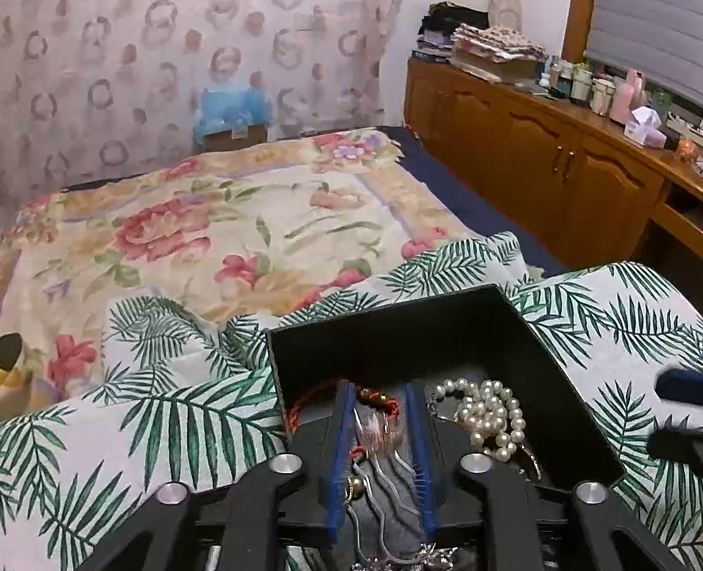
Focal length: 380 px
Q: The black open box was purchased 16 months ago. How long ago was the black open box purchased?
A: 16 months ago
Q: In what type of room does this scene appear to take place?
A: A bedroom
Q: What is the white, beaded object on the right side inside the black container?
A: It is a piece of pearl-like beaded jewellery.
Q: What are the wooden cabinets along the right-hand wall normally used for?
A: They are normally used for storing household belongings.
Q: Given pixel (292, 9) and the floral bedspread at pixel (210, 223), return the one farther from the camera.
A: pixel (292, 9)
